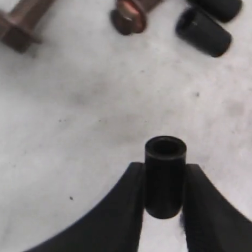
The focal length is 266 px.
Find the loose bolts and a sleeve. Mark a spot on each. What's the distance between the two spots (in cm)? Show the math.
Loose bolts: pixel (129, 14), depth ≈ 12.4 cm
Sleeve: pixel (165, 179), depth ≈ 10.7 cm
Difference across the image ≈ 7.4 cm
Depth difference = 12.4 - 10.7 = 1.7 cm
Total distance = √(difference across the image² + depth difference²) = √(7.4² + 1.7²) = 7.6 cm
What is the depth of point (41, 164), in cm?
12.9
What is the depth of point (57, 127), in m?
0.13
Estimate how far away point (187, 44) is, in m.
0.17
